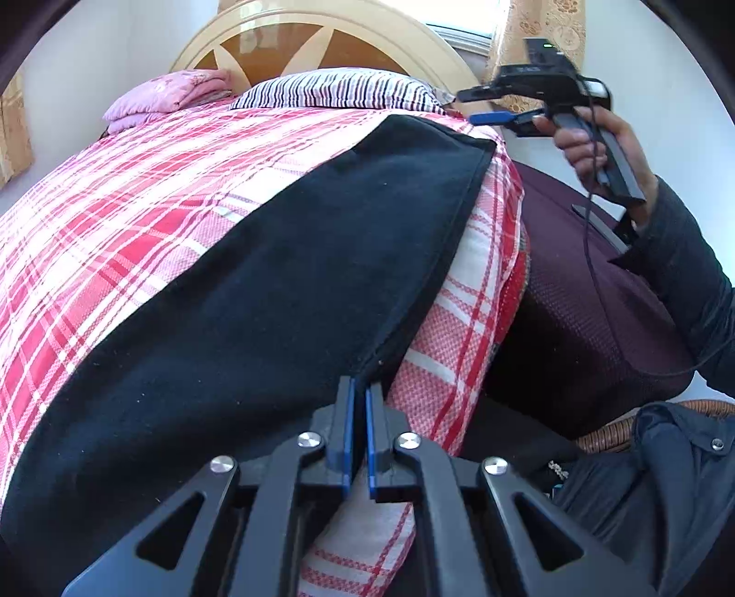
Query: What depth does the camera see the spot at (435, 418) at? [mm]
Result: I'd estimate 129 mm.
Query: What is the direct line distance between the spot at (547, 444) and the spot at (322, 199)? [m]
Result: It's about 0.252 m.
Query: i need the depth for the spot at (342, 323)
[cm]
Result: Approximately 13.6 cm.
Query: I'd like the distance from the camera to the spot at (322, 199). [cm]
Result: Looks like 18.7 cm.
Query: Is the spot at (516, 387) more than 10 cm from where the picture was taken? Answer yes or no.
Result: Yes.
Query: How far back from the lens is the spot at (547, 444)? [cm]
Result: I'd say 16.5 cm.
